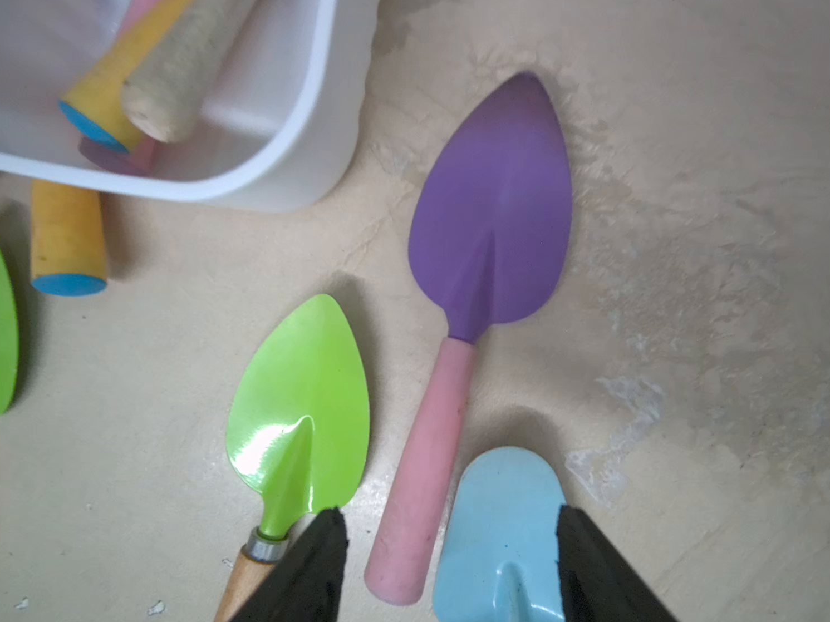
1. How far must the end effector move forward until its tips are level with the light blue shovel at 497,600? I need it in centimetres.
Approximately 4.5 cm.
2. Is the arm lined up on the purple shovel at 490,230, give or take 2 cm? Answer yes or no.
no
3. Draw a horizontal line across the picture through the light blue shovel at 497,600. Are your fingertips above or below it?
The fingertips appear above the light blue shovel at 497,600 in the picture.
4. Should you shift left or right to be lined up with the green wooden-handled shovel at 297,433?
The green wooden-handled shovel at 297,433? left.
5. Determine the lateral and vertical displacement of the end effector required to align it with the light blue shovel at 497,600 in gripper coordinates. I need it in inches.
The alignment correction needed for the light blue shovel at 497,600 in gripper coordinates is 0.9 in right and 4.3 in down.
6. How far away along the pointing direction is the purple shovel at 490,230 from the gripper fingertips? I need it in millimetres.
118 mm forward.
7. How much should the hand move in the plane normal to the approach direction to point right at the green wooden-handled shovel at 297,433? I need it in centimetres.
Move the gripper 7.8 cm left and 4.6 cm down.
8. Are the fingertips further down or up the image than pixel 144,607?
In the image, the fingertips appear further up.
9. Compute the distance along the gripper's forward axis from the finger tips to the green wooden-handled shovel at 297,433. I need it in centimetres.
Looks like 8.5 cm.
